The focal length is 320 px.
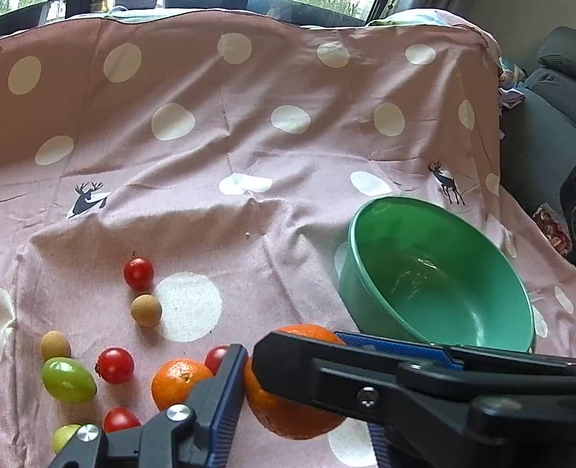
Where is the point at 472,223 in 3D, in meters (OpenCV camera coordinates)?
(0.336, -0.028, 0.510)

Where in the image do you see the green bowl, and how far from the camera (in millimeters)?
(500,298), 284 millimeters

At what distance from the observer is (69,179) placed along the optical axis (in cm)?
34.1

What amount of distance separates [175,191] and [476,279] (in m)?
0.364

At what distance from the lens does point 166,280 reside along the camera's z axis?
274 millimetres

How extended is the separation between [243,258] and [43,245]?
204 millimetres

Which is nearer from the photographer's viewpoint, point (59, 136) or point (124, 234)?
point (124, 234)

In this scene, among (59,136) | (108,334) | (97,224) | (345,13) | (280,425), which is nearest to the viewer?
(280,425)

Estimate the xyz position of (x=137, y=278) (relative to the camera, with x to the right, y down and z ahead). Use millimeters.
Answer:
(-131, 35, 249)

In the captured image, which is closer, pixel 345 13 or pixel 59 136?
pixel 59 136

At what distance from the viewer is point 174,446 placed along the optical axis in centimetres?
6.1

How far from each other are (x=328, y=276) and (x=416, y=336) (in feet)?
0.351

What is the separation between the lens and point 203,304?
0.265 m

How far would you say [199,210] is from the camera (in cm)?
30.7

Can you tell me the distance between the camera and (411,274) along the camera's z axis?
13.48 inches

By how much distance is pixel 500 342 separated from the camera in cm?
25.0

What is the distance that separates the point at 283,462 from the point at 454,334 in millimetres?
222

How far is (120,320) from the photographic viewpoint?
0.234 metres
